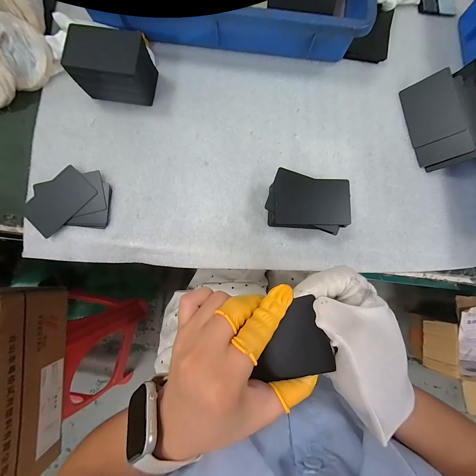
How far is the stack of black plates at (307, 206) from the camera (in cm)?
28.3
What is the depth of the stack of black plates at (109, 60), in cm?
28.7
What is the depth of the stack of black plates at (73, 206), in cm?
29.2
